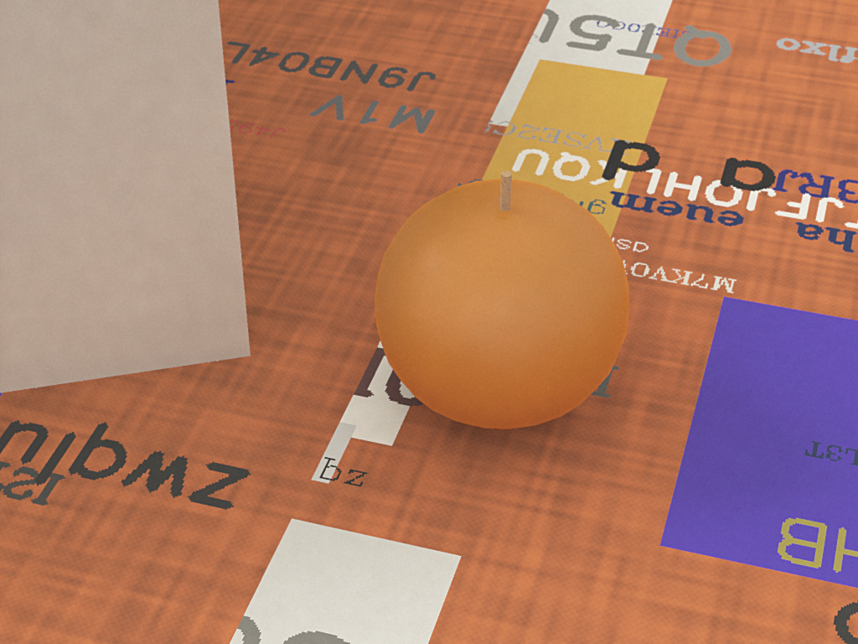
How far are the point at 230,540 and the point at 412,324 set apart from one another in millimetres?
68

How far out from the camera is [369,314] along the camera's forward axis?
0.47 metres

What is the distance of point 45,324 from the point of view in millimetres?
429

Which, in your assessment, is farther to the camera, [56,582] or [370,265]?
[370,265]

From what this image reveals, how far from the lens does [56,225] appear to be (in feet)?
1.35

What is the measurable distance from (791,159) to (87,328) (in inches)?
9.09

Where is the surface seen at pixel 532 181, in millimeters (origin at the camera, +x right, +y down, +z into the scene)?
(32, -44, 515)

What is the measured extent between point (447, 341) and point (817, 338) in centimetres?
12.1

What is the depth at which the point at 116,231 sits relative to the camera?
415mm

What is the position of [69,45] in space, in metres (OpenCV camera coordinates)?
(-0.083, -0.064, 0.381)

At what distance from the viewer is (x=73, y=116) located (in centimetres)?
39.2

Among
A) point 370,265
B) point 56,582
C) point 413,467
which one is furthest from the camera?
point 370,265

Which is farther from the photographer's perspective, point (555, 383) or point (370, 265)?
point (370, 265)

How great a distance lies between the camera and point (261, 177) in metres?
0.52

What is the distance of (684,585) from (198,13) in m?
0.17

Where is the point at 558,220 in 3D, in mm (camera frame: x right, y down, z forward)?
(31, -25, 401)

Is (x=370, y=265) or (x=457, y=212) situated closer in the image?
(x=457, y=212)

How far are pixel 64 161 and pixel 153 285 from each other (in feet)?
0.15

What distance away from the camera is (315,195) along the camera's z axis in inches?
20.05

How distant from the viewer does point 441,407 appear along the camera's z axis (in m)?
0.41

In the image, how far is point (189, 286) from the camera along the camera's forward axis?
0.43 meters

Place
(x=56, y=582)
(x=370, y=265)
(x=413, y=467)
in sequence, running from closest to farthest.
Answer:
(x=56, y=582) < (x=413, y=467) < (x=370, y=265)

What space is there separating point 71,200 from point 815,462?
7.79 inches
